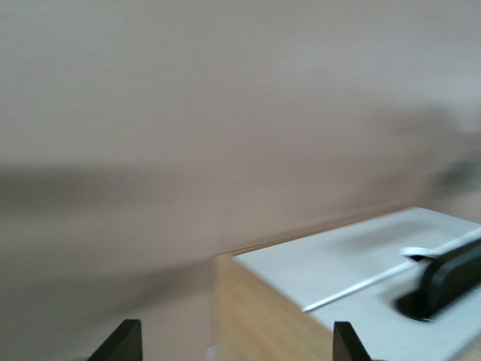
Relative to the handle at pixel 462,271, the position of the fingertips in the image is lower.
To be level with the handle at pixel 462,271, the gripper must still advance 3.1 inches.
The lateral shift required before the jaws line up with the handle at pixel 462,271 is 6.4 inches to the right.
